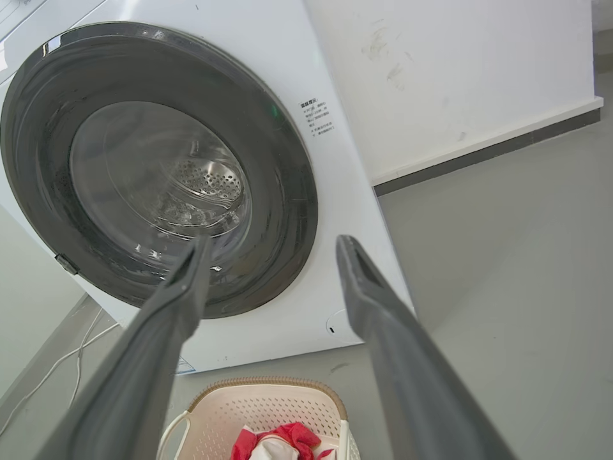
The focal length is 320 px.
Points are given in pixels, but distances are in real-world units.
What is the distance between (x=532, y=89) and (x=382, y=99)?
1.365 ft

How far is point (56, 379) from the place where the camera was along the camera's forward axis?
1036mm

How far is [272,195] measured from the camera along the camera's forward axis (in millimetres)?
443

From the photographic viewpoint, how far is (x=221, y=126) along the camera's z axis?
39.3 centimetres

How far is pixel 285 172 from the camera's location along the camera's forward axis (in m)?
0.41

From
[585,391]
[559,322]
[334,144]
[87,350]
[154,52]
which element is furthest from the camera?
[87,350]

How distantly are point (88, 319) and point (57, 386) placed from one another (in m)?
0.34

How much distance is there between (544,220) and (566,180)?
0.16 m

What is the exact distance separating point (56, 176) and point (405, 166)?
0.96 meters

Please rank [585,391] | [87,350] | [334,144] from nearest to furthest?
[334,144]
[585,391]
[87,350]

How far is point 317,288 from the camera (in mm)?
583

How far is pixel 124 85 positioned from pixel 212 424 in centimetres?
58.5

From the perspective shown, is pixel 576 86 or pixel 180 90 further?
pixel 576 86

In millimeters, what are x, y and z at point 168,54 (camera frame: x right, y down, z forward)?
(-153, -195, 329)

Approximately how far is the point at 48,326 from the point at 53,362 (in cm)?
14.4

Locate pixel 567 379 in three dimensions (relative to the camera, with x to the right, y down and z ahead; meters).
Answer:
(0.410, 0.235, 0.527)

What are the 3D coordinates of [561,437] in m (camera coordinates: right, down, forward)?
(0.362, 0.296, 0.471)

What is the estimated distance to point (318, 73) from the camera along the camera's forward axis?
37.5 centimetres

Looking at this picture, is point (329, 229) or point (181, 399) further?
point (181, 399)

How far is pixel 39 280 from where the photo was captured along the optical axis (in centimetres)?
115.5

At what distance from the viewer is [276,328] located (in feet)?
2.15

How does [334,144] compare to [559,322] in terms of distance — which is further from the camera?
[559,322]

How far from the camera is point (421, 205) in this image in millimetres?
1018
